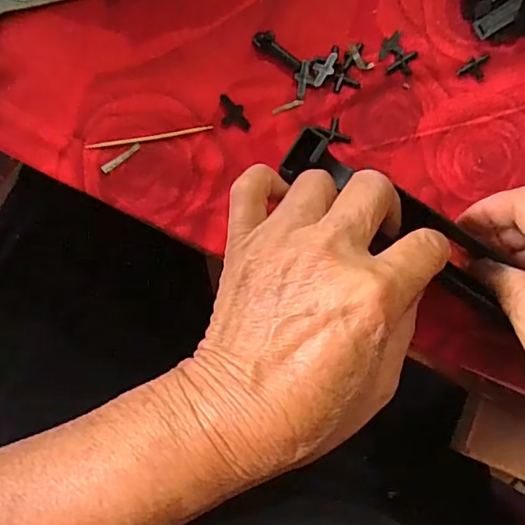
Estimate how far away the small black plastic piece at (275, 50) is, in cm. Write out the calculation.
Edges: (256, 33), (297, 72)
Physical size ≈ 3.0 cm
Size in pixels = √((297 − 256)² + (72 − 33)²) = 57 px
Focal length ≈ 530 px
Distance from the camera = focal length × physical size / size in pixels = 530 × 3.0 / 57 = 27.9 cm
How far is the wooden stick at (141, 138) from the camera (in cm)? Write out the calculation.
Edges: (86, 148), (213, 128)
Physical size ≈ 6.5 cm
Size in pixels = √((213 − 86)² + (148 − 128)²) = 129 px
Distance from the camera = focal length × physical size / size in pixels = 530 × 6.5 / 129 = 26.7 cm
